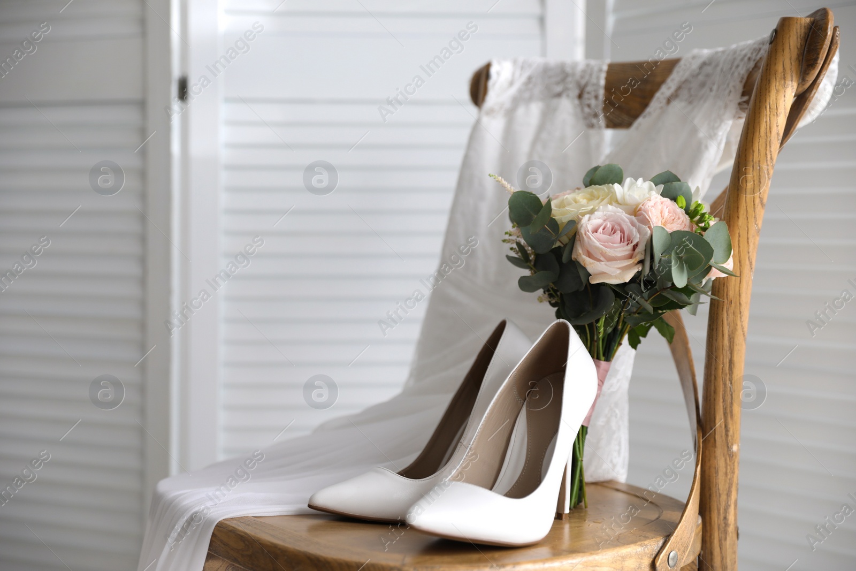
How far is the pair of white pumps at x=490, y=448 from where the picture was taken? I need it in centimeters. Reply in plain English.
The pair of white pumps at x=490, y=448 sits 78.7 cm from the camera.

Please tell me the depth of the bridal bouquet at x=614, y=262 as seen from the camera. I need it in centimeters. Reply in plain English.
The bridal bouquet at x=614, y=262 sits 69.4 cm from the camera.

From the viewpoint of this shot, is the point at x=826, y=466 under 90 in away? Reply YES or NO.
YES

